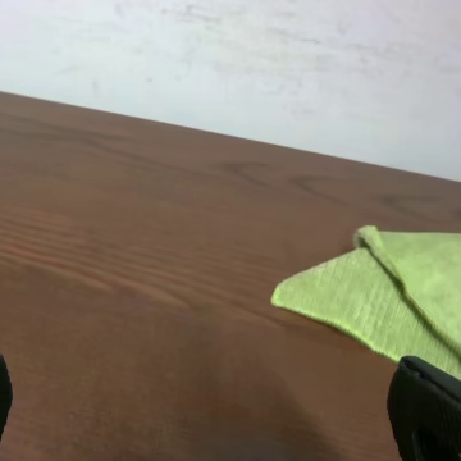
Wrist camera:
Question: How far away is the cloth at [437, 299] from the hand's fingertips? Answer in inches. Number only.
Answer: 13.3

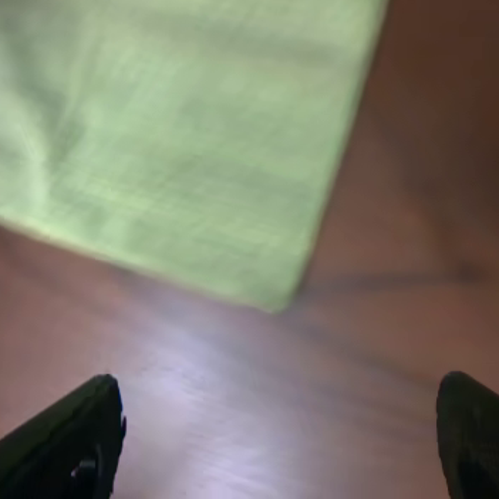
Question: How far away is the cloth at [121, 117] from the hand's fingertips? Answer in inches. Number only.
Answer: 8.5

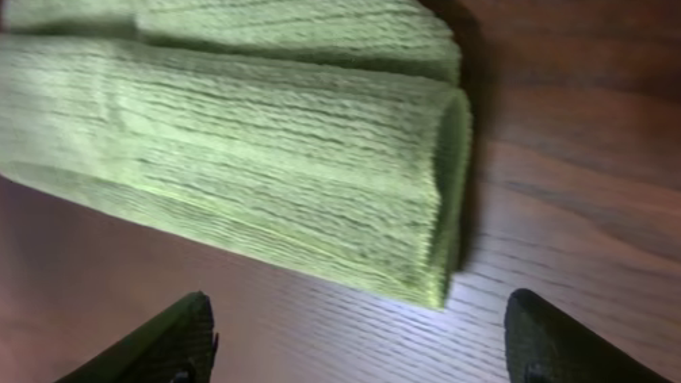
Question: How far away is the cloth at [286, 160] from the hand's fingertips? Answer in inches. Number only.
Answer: 3.0

